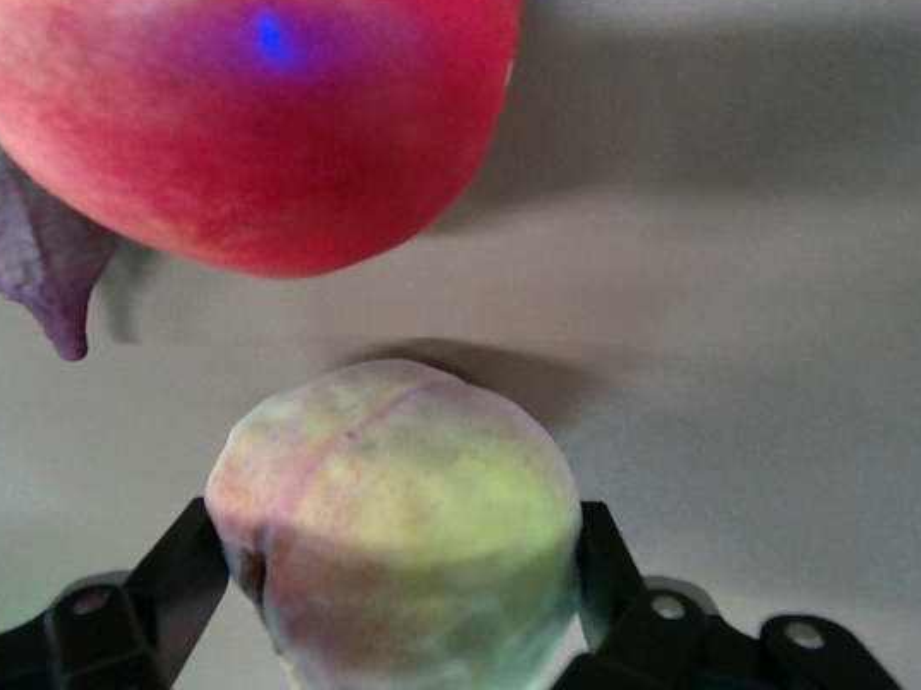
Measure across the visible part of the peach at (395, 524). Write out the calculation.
Physical span ≈ 7.3 cm
Edges: (215, 524), (578, 524)
Apparent span = 578 − 215 = 363 px
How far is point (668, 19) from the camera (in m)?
0.122
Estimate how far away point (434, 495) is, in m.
0.120
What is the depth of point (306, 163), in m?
0.080
